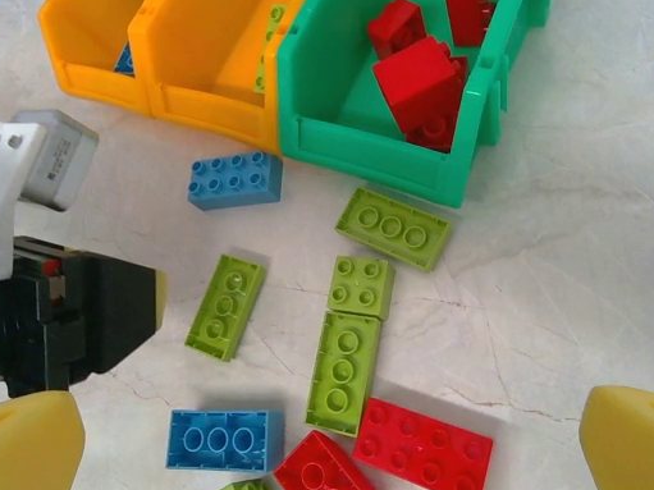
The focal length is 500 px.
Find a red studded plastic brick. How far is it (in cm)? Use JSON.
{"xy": [428, 453], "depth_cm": 24.3}
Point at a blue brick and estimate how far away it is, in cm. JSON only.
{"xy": [206, 440], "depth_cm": 28.4}
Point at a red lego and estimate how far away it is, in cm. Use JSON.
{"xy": [320, 479], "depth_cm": 25.5}
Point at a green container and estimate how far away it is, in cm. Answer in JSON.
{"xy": [362, 146], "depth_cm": 28.9}
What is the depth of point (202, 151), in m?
0.391
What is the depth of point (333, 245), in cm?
32.2
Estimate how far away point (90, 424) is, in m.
0.339
